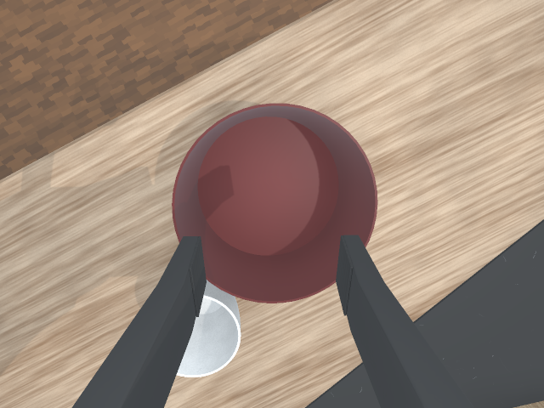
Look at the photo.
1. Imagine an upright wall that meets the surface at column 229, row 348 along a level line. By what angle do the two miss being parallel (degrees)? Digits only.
2
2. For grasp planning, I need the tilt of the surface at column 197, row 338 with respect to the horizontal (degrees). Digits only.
78
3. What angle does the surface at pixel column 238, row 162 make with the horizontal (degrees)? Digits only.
0
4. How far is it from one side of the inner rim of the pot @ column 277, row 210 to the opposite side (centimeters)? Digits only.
10.3
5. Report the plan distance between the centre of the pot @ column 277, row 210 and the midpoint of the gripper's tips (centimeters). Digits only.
0.8
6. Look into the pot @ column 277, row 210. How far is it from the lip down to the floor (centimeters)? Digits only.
5.4
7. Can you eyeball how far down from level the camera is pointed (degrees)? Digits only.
75
